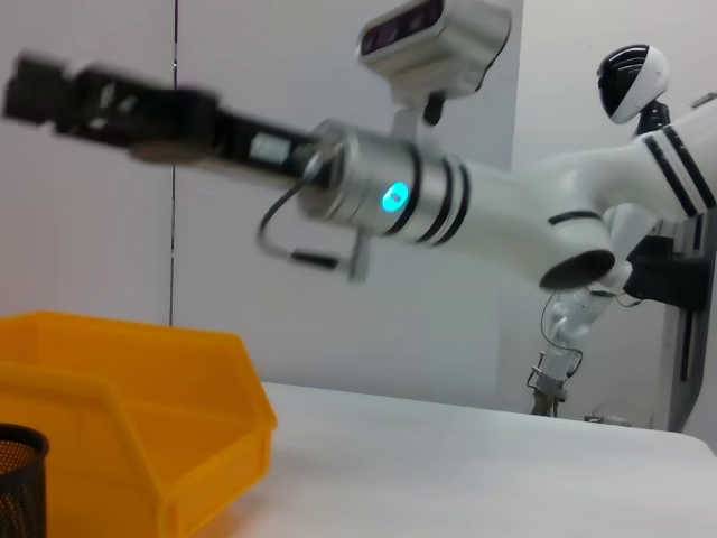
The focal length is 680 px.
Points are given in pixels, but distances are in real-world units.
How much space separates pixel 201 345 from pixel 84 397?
12.7cm

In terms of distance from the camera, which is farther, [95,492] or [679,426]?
[679,426]

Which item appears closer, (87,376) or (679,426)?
(87,376)

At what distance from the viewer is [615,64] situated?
1.910 meters

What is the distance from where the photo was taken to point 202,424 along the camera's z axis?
0.489 m

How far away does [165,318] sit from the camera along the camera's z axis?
2.742ft

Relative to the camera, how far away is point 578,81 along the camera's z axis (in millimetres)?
2206

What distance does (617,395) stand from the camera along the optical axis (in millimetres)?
2226

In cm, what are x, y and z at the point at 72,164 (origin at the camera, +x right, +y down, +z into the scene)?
(-33.4, -12.9, 82.5)

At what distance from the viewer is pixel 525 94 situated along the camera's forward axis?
2252mm

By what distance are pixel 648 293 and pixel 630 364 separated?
0.392 meters

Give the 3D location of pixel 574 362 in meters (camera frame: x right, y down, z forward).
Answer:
(0.611, 0.249, 1.883)

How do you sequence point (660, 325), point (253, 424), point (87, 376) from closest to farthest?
point (87, 376) < point (253, 424) < point (660, 325)

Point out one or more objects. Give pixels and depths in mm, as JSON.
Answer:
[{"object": "yellow bin", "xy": [134, 381], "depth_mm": 511}]

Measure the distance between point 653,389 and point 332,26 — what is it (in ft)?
6.084

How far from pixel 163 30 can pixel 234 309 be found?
33.7cm

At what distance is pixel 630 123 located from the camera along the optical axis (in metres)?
2.204

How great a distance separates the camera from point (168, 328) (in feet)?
1.651
